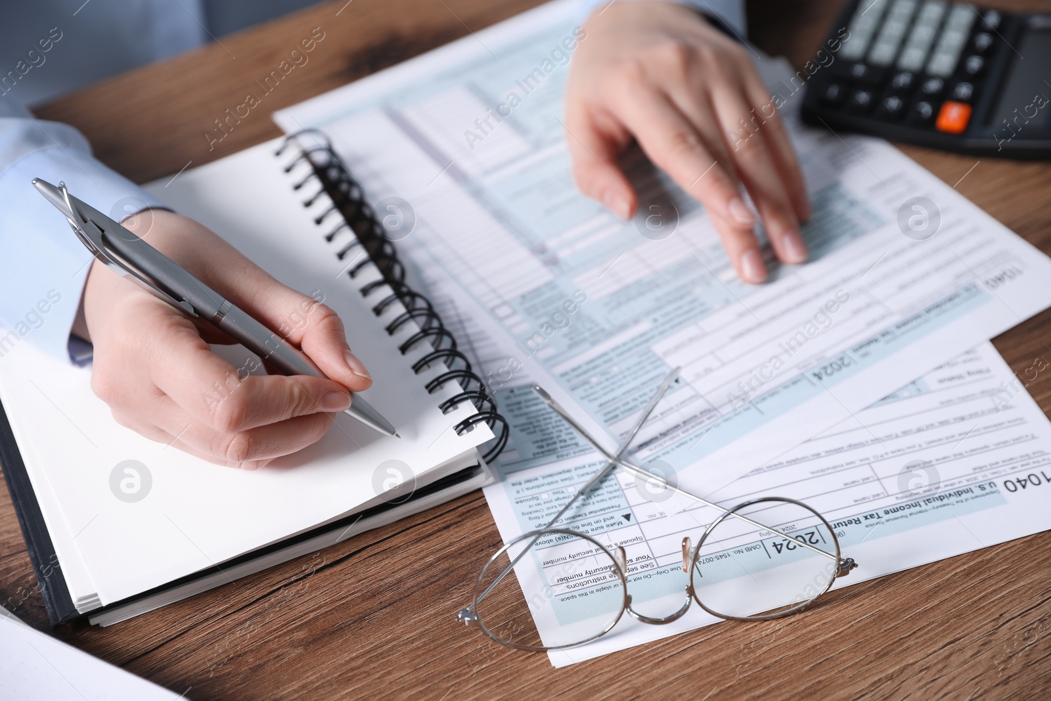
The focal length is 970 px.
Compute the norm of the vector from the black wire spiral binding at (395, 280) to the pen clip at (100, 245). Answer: 11.1 cm.
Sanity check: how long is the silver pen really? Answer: 14.1 cm.
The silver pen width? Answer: 1.1 cm.
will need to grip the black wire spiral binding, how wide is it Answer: 1.7 cm.
